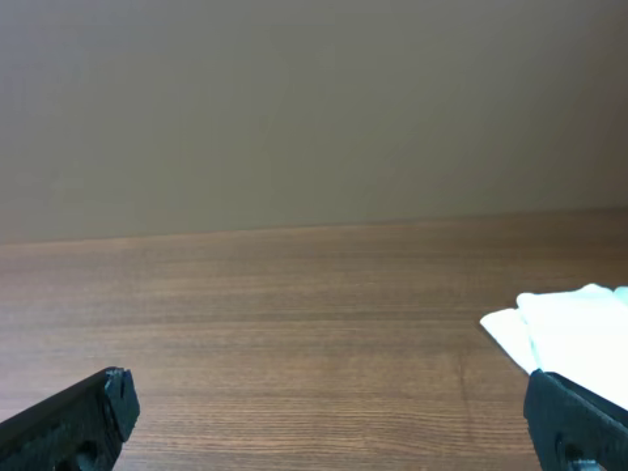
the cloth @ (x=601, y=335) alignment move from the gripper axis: right by 9.1 inches; down by 6.3 inches
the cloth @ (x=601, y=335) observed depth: 14.3 inches
